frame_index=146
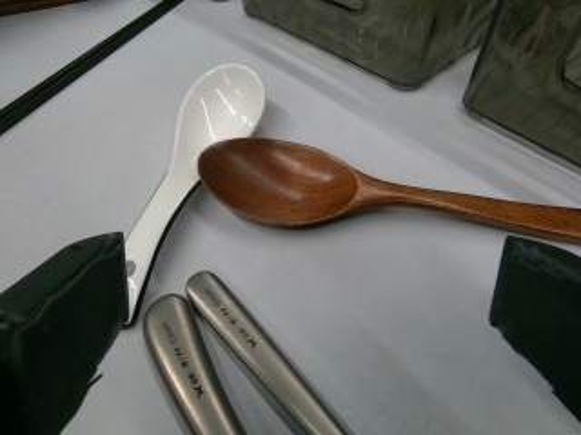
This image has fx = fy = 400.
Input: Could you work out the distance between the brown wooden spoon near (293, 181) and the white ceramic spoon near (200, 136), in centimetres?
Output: 5.3
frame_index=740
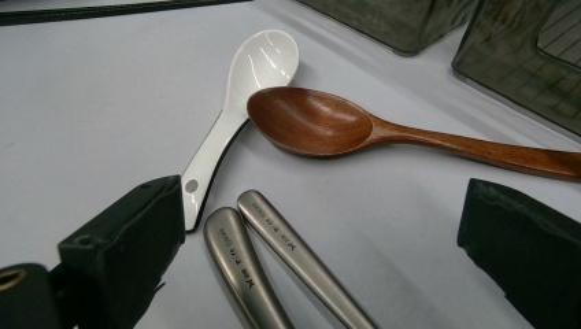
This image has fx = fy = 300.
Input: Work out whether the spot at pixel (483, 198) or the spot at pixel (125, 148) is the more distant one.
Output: spot at pixel (125, 148)
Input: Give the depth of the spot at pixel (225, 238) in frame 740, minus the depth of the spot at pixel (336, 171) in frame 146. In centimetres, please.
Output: -3.7
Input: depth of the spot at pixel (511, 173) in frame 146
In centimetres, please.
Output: 17.2
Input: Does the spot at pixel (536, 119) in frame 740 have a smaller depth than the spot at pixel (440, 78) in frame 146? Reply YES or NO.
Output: YES
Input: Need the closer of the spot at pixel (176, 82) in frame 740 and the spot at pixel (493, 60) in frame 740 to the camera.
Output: spot at pixel (493, 60) in frame 740
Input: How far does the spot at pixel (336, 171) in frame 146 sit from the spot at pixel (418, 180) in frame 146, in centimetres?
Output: 3.8
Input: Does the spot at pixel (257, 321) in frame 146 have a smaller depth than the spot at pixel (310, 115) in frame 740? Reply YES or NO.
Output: YES
